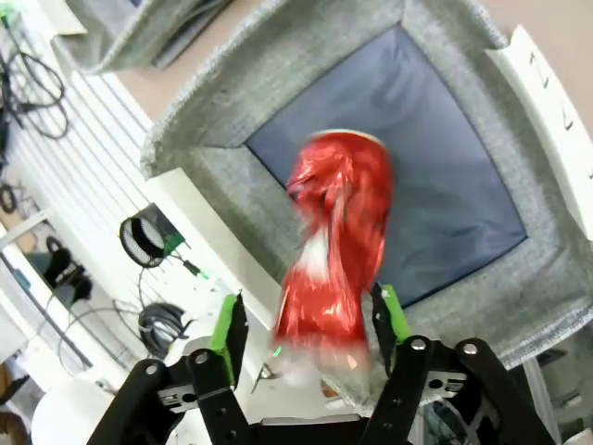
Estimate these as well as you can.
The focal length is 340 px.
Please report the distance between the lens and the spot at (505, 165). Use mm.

about 230 mm

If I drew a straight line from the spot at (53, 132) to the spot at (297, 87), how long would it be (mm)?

about 540 mm

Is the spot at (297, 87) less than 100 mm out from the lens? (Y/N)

N

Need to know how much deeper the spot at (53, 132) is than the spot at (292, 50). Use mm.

about 292 mm

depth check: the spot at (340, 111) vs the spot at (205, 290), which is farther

the spot at (205, 290)

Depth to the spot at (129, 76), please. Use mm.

about 283 mm

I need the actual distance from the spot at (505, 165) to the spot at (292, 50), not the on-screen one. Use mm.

about 186 mm

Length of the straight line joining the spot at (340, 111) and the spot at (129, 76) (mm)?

about 210 mm

